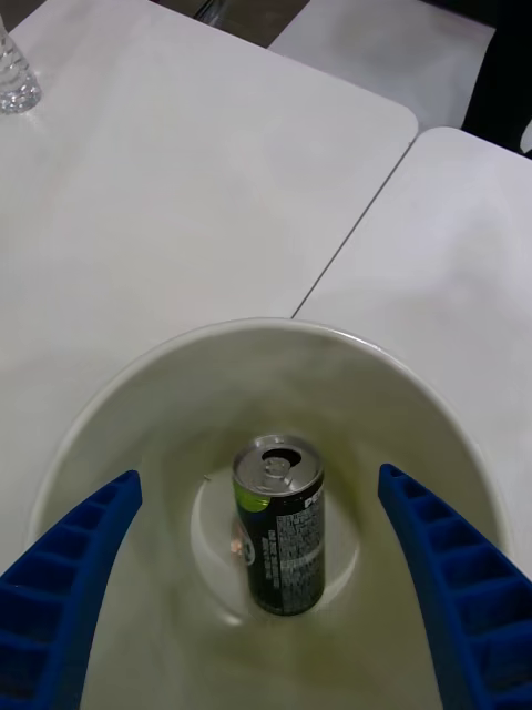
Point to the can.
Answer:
(277, 523)

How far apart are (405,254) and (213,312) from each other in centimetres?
22.1

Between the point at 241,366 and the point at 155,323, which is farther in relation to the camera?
the point at 155,323

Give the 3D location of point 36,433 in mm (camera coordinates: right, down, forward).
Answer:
(-231, 76, 437)

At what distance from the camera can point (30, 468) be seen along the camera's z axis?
426mm

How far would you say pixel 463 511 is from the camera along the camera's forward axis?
20.4 centimetres

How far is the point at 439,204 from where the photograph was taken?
501mm

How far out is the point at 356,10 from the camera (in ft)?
4.144

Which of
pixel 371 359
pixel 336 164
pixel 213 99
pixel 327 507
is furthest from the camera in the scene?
pixel 213 99

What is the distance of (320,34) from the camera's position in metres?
1.239

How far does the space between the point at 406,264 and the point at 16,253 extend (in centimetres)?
44.8

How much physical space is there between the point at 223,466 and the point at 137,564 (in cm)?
12.7

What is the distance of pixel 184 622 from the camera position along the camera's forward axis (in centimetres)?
31.3

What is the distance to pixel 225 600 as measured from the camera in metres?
0.362

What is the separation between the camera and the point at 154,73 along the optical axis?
1.941 ft

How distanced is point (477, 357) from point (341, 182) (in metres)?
0.256

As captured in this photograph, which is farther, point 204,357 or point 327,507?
point 327,507

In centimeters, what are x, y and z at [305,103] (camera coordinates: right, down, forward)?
(5.3, -32.9, 56.1)
